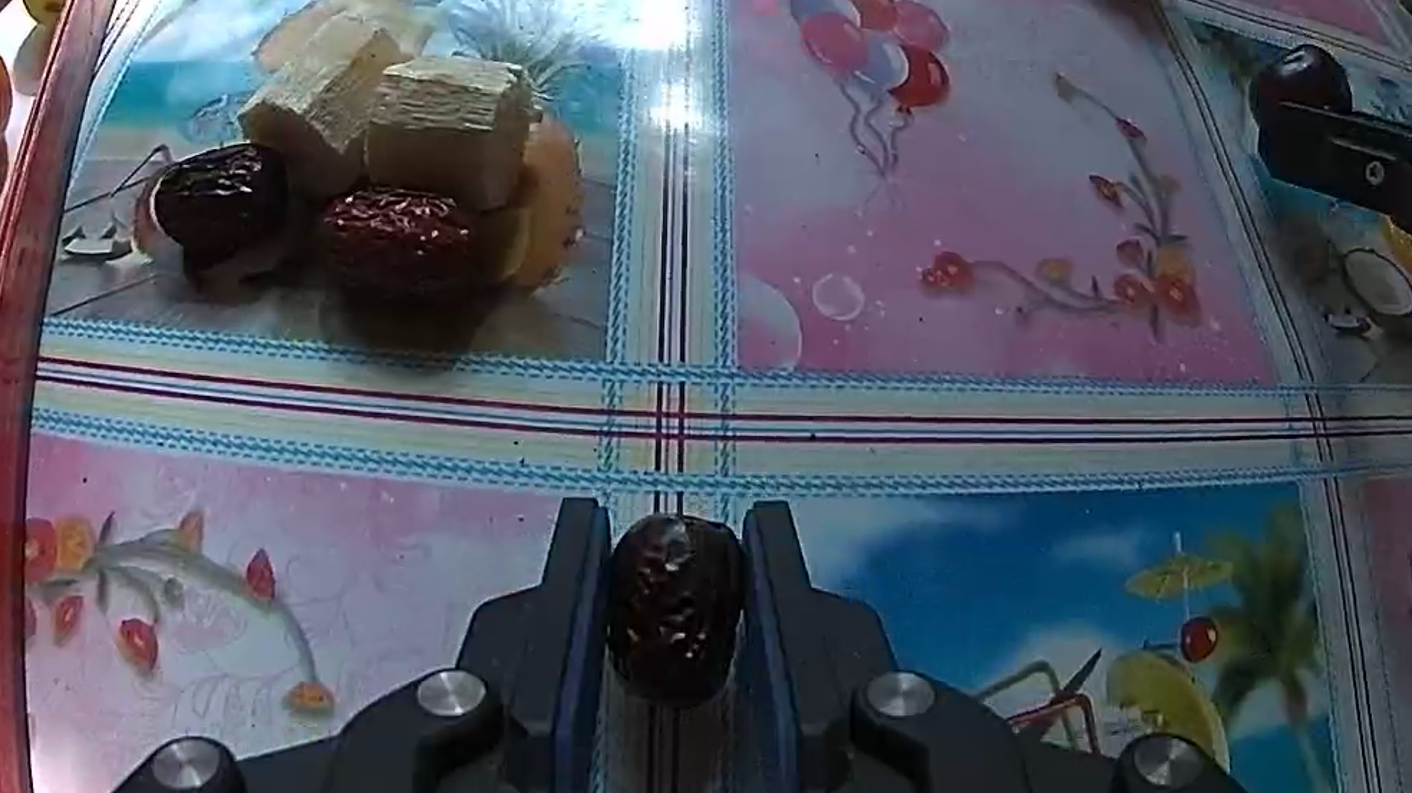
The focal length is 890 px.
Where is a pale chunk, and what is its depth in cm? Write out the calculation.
Position in the image: (449, 126)
Endpoints: (373, 110), (524, 144)
Apparent span = √((524 - 373)² + (144 - 110)²) = 155 px
Real span ≈ 2.8 cm
Distance from the camera = focal length · real span / apparent span = 890 · 2.8 / 155 = 16.1 cm
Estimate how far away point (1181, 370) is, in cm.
16.4
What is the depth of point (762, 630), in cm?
9.3
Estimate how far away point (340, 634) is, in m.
0.125
